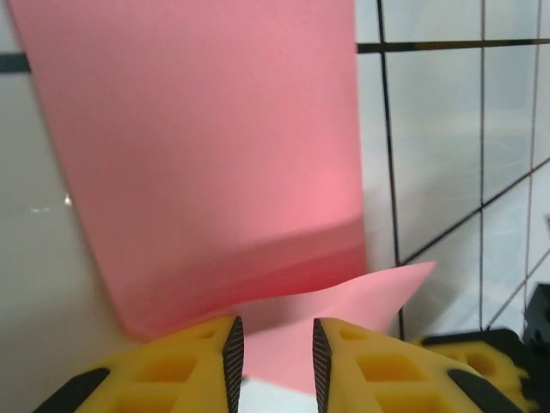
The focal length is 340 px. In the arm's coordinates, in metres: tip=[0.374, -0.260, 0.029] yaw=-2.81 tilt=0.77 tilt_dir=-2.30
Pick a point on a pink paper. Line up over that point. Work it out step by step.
Pink paper: at (203, 120)
Going straight down, the gripper lands at: (240, 311)
Error right in the image: about -0.012 m
Error up in the image: about 0.058 m
Image right, in the arm's axes = (cos(yaw), sin(yaw)) = (cos(-2.81), sin(-2.81)) = (-0.946, -0.326)
Image up, in the arm's axes = (-sin(yaw), cos(yaw)) = (0.326, -0.946)
Move = error right * image right + error up * image up = -0.012 * (-0.946, -0.326) + 0.058 * (0.326, -0.946) = (0.030, -0.051) m
Goal = tip + move = (0.374, -0.260) + (0.030, -0.051) = (0.404, -0.311) m
Length of the move = sqrt(0.030^2 + (-0.051)^2) = 0.059 m
Lined up to begin with (within 0.02 m)? 0.059 >= 0.02, so no
